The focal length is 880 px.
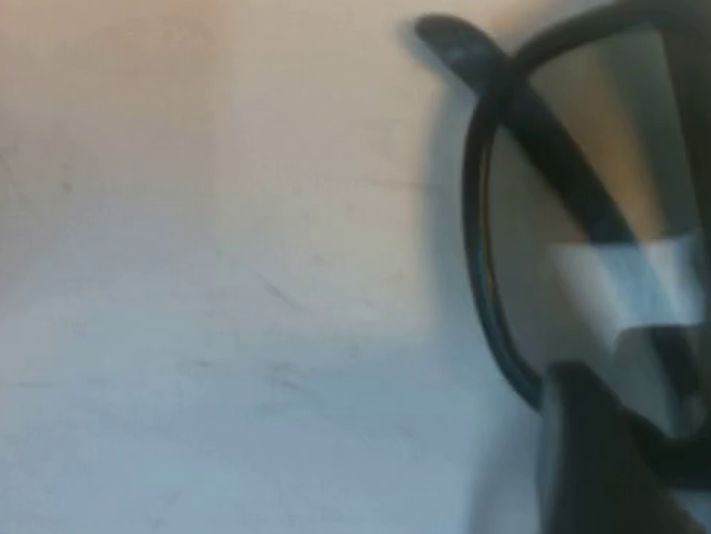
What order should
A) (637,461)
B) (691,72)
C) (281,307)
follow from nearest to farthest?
(637,461)
(691,72)
(281,307)

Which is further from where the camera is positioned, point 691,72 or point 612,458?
point 691,72

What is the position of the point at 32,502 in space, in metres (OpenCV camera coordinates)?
(-0.060, 0.044, 0.167)

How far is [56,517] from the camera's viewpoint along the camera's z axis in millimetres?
167

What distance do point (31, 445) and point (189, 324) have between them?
39 mm

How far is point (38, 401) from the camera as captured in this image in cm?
16.4

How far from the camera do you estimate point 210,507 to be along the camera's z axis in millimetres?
163

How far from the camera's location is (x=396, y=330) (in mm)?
153

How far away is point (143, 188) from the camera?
6.04 inches

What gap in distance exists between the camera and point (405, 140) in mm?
147

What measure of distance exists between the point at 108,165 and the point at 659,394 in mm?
102

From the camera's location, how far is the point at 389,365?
15.5cm

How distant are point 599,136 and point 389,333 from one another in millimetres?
48

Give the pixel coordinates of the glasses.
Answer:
(613, 105)

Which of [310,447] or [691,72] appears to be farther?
[310,447]

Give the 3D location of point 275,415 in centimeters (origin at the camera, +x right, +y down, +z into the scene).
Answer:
(-1.4, 2.7, 15.9)

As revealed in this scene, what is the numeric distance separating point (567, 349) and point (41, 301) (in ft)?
0.306

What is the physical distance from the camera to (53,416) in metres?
0.164
